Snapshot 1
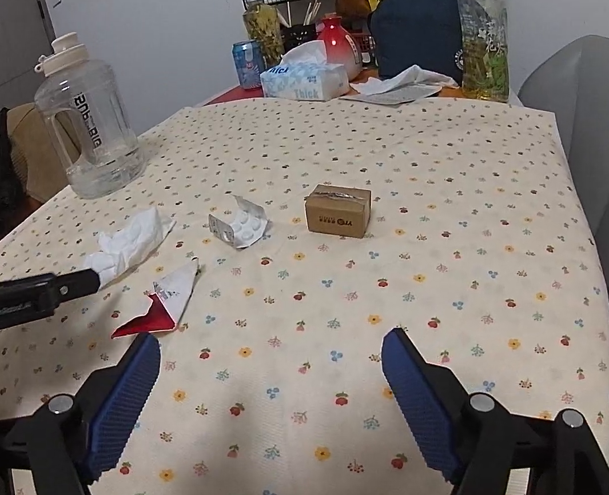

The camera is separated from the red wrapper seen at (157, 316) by 8.7 in.
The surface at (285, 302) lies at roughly 9.1 in from the camera.
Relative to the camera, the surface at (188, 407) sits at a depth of 6.9 in.
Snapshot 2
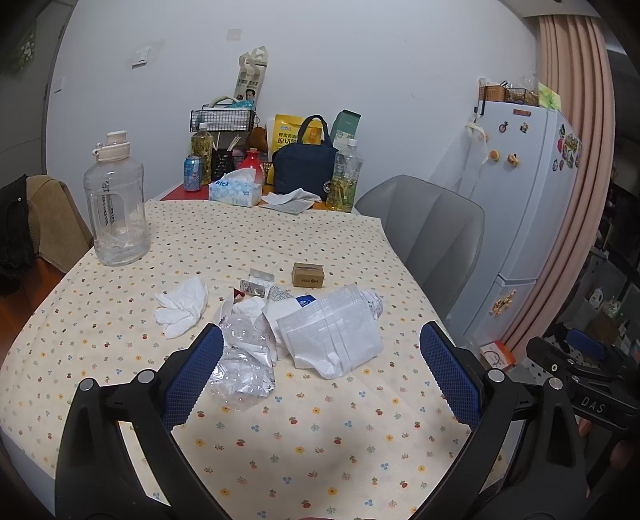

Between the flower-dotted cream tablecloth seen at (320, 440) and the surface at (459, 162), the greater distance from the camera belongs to the surface at (459, 162).
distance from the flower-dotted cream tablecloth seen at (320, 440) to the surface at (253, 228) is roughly 18.1 in
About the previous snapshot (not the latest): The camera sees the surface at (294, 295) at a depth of 9.3 in.
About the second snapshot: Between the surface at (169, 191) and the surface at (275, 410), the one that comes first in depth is the surface at (275, 410).
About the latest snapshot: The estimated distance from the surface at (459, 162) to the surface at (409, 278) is 41.5 in.
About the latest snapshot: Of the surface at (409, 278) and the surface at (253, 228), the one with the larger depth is the surface at (253, 228).
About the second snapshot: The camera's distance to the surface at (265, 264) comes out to 16.8 in.
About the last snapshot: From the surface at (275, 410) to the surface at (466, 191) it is 52.3 in.
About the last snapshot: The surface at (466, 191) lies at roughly 44.0 in from the camera.
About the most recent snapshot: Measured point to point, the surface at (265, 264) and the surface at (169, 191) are 22.1 in apart.
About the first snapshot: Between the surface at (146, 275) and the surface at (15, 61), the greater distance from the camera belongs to the surface at (15, 61).
